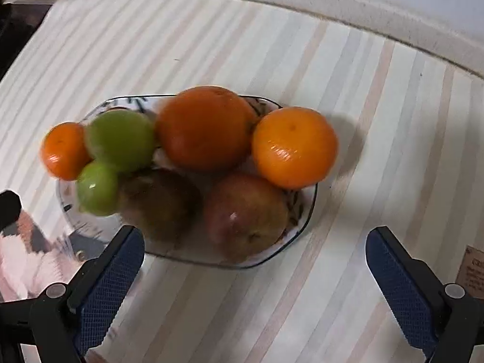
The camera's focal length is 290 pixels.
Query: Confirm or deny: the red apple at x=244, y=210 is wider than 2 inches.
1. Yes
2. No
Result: 1.
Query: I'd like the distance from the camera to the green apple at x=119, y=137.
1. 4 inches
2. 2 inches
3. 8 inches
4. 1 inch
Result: 3.
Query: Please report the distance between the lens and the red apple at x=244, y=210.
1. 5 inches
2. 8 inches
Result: 2.
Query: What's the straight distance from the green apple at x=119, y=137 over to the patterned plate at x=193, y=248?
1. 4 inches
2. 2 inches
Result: 1.
